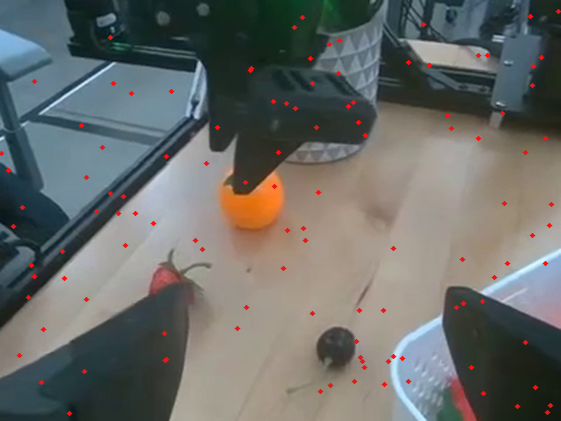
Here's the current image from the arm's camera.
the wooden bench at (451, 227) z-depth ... 15.6 in
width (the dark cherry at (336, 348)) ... 0.9 in
